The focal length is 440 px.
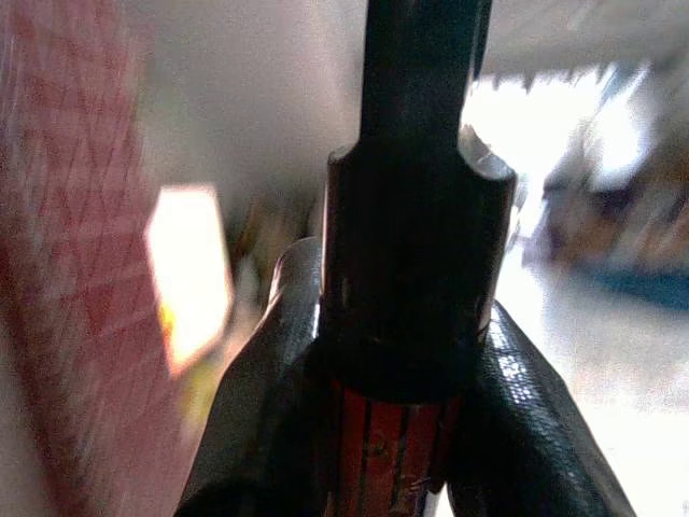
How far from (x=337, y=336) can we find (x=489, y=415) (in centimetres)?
2.2

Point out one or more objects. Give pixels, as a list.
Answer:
- broom handle (415, 215)

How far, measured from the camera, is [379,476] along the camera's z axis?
6.4cm

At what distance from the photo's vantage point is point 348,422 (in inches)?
2.45

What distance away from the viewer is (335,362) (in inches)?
2.37

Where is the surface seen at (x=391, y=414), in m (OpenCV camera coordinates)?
(0.006, 0.022, 0.059)

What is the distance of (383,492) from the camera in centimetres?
6.5

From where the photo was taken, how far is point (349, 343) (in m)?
0.06

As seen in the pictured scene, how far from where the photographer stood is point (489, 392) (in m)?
0.06

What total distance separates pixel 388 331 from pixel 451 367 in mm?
10

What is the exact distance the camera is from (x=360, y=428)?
2.42 inches

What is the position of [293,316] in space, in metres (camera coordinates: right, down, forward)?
(-0.008, 0.009, 0.065)

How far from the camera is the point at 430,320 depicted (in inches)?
2.17
